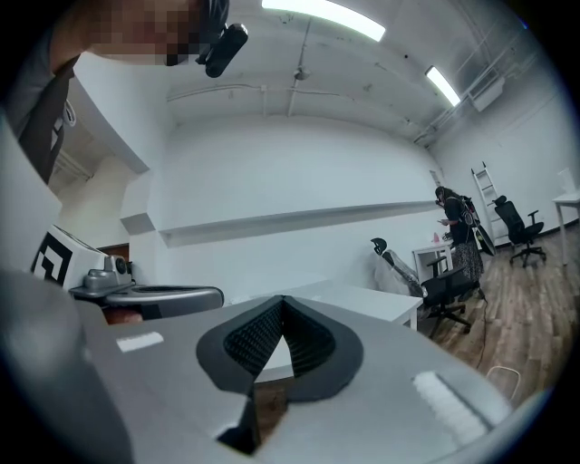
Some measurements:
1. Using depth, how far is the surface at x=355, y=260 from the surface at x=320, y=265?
1.4 ft
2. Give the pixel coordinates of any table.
x=362, y=303
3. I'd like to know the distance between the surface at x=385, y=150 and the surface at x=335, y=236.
6.2 ft
